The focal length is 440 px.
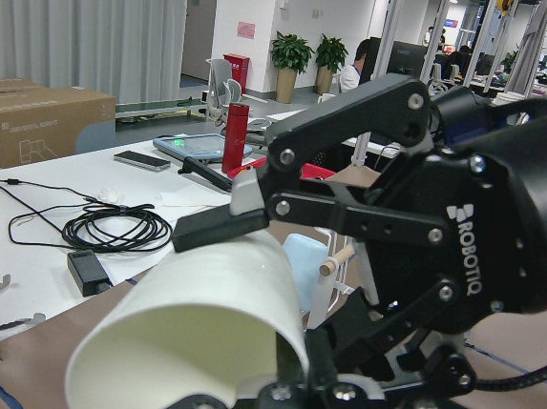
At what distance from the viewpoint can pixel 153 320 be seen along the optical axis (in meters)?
0.186

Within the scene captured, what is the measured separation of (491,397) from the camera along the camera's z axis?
596mm

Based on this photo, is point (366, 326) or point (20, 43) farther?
point (20, 43)

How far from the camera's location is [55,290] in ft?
2.515

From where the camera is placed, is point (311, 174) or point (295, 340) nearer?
point (295, 340)

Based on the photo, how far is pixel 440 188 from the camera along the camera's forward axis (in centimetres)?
16.7

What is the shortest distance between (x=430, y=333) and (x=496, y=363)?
22.07 inches

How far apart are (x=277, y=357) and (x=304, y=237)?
1.432 ft

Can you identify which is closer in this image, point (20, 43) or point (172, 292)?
point (172, 292)

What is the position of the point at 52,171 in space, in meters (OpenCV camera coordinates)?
(-0.608, -0.092, 1.219)

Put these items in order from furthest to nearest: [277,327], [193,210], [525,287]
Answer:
[193,210], [525,287], [277,327]

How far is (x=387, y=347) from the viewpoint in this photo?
179 mm

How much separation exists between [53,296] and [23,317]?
63 mm

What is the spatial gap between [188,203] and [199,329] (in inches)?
38.95

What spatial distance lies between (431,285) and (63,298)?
72.0 centimetres

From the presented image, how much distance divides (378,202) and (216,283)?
0.073 meters

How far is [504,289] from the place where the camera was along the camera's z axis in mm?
174

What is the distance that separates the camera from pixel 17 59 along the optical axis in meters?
3.317

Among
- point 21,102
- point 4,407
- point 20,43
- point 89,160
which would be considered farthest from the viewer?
point 20,43

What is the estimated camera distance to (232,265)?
15.3cm

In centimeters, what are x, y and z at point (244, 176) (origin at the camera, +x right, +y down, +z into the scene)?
(-1.1, -1.1, 17.7)

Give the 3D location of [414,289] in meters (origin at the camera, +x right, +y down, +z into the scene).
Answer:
(0.056, 0.034, 0.178)

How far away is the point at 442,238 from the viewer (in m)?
0.165
